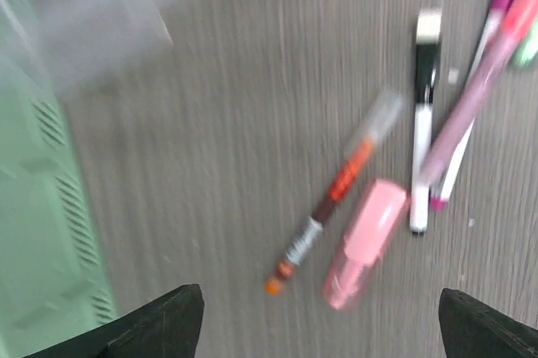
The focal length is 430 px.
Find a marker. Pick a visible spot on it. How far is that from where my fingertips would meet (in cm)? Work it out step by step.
Where the fingertips would meet: at (317, 294), depth ~ 14.9 cm
Marker: at (381, 119), depth ~ 23.5 cm
Forward = object depth - fingertip depth = 23.5 - 14.9 = 8.6 cm
Right of the fingertips ~ 3.3 cm
Down from the fingertips ~ -8.4 cm
Total distance = sqrt(forward**2 + right**2 + down**2) = sqrt(8.6**2 + 3.3**2 + (-8.4)**2) = 12.5 cm
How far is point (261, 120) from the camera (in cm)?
25.1
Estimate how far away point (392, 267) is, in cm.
26.6
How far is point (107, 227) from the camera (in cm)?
29.1
